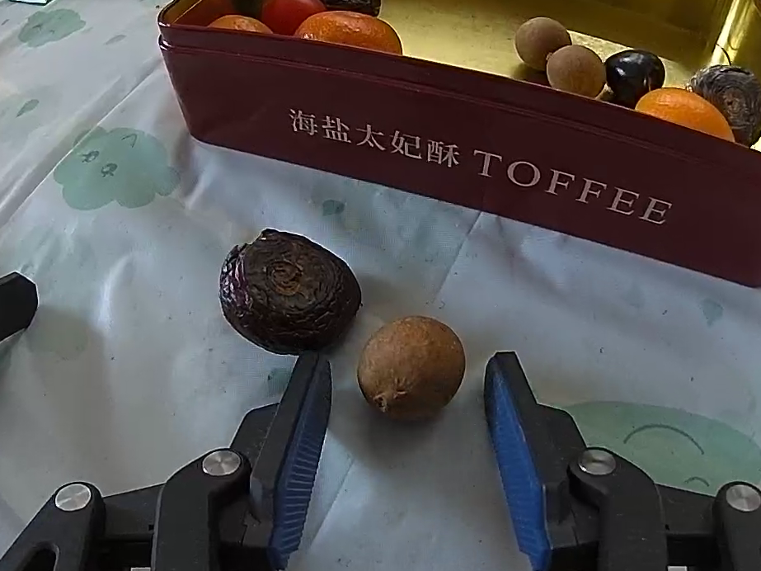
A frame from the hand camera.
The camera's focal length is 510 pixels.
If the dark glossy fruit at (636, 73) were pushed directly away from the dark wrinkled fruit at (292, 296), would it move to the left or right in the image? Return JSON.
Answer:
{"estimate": "right"}
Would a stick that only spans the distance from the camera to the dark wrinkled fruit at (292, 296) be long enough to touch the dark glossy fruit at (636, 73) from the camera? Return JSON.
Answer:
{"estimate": "no"}
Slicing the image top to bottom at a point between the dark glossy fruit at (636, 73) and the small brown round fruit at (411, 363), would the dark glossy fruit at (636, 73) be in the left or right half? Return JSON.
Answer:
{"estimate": "right"}
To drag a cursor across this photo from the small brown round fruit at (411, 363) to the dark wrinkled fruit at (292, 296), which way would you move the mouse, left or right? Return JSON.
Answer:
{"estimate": "left"}
